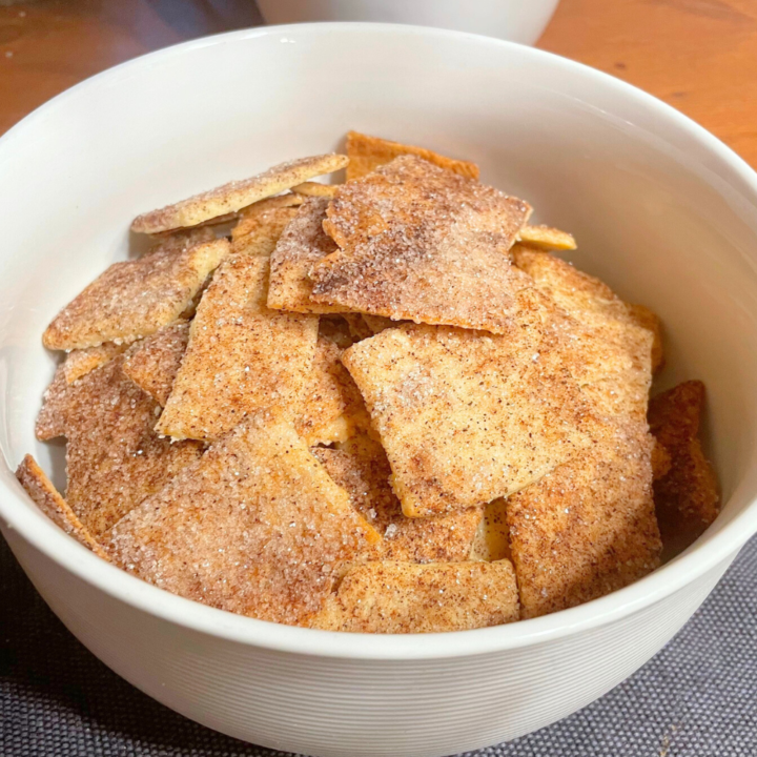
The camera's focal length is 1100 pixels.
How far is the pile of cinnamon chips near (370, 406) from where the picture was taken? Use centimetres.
22.8cm
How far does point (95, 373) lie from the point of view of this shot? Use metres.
0.253m
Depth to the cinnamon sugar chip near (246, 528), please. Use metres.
0.212m
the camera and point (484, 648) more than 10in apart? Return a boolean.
false
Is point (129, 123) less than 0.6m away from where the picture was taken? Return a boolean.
true
